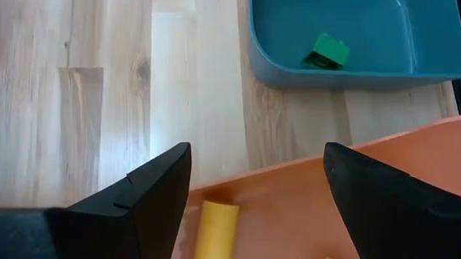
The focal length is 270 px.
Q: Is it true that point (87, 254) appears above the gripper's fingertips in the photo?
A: no
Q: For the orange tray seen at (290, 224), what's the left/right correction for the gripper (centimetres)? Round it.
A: right: 4 cm
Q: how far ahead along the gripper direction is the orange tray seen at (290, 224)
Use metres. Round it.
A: 0.10 m
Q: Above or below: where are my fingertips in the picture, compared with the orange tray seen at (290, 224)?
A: above
